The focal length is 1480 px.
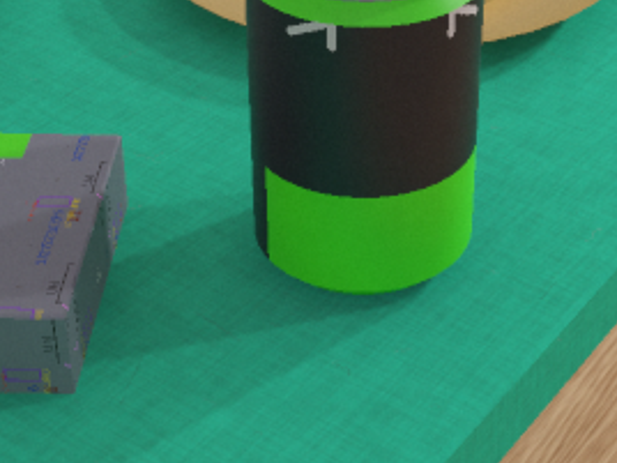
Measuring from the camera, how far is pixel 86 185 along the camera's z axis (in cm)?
45.2

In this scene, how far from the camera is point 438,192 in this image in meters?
0.430

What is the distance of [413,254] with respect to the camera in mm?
439

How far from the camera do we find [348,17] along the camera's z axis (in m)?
0.391

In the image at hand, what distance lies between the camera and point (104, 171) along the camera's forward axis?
45.8 centimetres

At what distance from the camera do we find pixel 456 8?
15.66 inches
